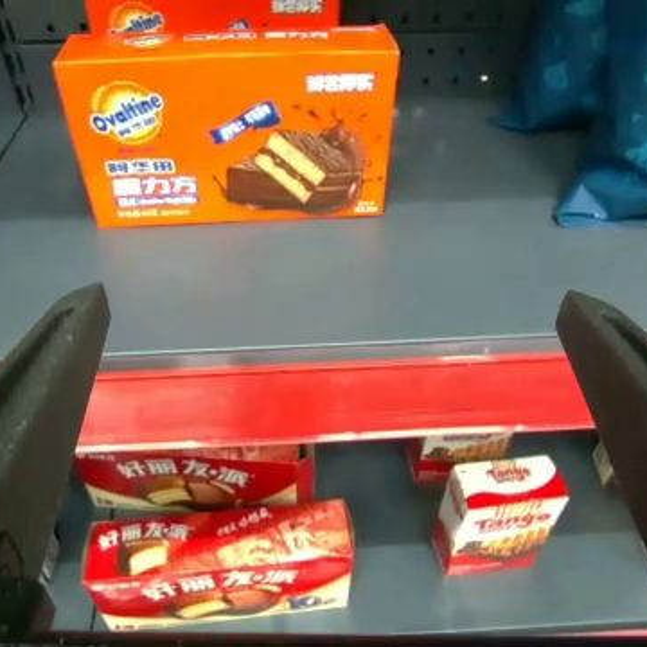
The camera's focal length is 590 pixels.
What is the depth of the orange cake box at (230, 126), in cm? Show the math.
Real size ≈ 18.5 cm
Edge pixels: (71, 131), (392, 121)
Size in the image = √((392 - 71)² + (131 - 121)²) = 321 px
Depth = focal length × real size / size in the image = 590 × 18.5 / 321 = 34.0 cm
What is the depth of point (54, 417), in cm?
9.7
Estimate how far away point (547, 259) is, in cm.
35.2
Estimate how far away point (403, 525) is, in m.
0.626
